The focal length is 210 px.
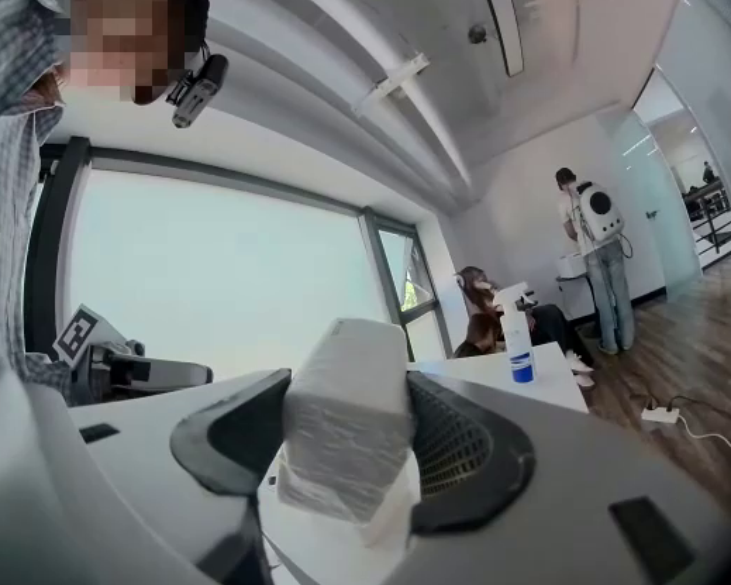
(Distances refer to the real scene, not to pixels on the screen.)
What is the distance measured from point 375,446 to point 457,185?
2522 mm

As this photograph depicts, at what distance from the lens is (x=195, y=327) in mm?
642

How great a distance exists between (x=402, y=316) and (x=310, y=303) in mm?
699

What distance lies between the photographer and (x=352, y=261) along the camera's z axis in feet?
4.598

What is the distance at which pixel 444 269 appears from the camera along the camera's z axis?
209.6 cm

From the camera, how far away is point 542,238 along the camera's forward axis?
2203mm

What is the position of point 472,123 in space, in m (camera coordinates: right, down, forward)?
(1.635, -2.441, 2.428)

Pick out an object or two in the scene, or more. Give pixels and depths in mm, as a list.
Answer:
- packet [345, 417]: 82 mm

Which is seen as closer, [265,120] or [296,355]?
[265,120]

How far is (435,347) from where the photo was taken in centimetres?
211.8

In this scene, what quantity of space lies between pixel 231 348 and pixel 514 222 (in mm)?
3163

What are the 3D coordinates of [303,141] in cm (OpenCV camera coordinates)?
(-26.1, -64.6, 76.1)

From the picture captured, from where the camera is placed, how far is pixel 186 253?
0.659 m

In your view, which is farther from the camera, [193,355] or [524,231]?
[524,231]

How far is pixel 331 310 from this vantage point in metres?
1.162

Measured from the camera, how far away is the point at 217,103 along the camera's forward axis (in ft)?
1.509

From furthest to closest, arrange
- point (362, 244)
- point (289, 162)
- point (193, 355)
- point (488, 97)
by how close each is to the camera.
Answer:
1. point (488, 97)
2. point (362, 244)
3. point (289, 162)
4. point (193, 355)

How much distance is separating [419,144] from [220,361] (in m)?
1.631
